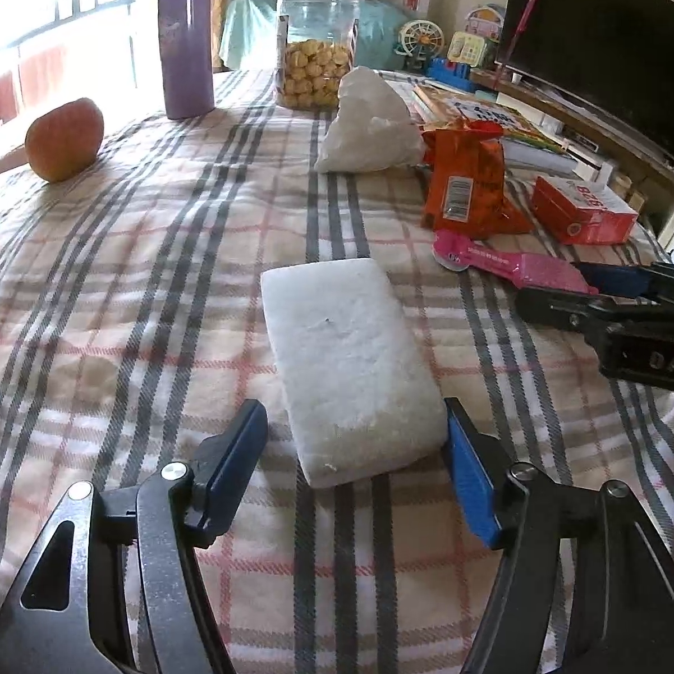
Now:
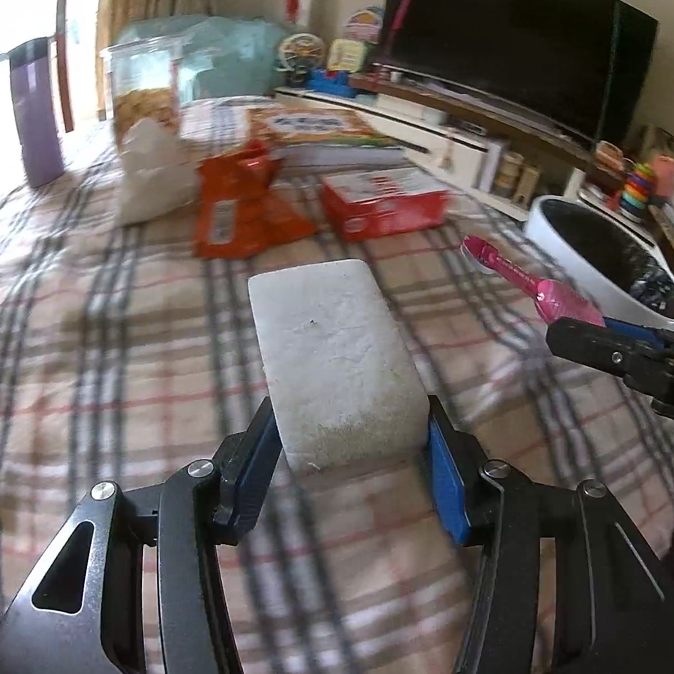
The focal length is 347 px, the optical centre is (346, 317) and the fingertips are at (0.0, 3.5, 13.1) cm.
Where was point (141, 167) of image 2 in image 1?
[372, 114]
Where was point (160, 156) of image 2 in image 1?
[387, 110]
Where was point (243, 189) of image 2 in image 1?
[479, 170]
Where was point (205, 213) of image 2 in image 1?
[437, 184]
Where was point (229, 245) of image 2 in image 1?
[465, 224]
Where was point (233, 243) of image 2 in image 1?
[469, 222]
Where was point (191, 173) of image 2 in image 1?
[418, 136]
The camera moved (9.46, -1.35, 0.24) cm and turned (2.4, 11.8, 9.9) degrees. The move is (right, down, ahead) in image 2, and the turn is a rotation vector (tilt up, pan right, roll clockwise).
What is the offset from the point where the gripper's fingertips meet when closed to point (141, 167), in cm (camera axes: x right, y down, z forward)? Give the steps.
Same point in image 1: (372, 114)
Lens distortion: too large to triangulate
Estimated depth ≈ 19.5 cm
Right of the camera ≈ -14.4 cm
Down from the camera ≈ -10.5 cm
From the fingertips = (right, down, depth) − fingertips = (-14.4, -10.5, 19.5) − (0.0, 3.5, 13.1) = (-14.4, -14.0, 6.4) cm
Would the fingertips close on that exact spot? no
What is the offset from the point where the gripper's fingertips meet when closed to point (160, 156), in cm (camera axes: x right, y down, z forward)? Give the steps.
Same point in image 1: (387, 110)
Lens distortion: too large to triangulate
Estimated depth ≈ 19.9 cm
Right of the camera ≈ -13.1 cm
Down from the camera ≈ -11.3 cm
From the fingertips = (right, down, depth) − fingertips = (-13.1, -11.3, 19.9) − (0.0, 3.5, 13.1) = (-13.1, -14.8, 6.8) cm
Would the fingertips close on that exact spot? no
